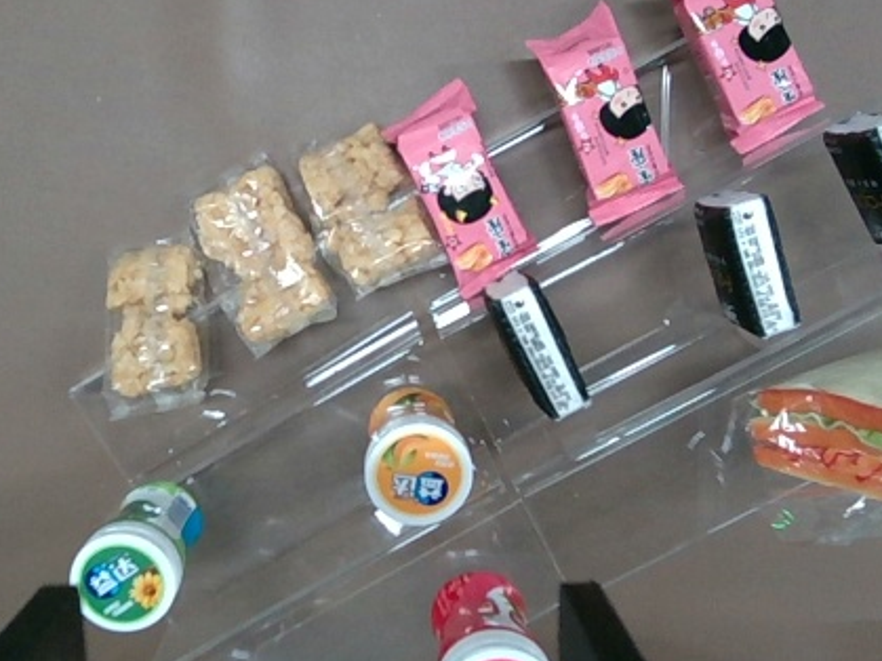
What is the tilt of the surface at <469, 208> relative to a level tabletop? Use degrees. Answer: 3
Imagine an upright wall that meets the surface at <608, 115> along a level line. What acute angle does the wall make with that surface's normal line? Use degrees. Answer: 1
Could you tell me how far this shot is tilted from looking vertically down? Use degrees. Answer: 9
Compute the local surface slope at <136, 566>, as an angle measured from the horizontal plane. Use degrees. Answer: 2
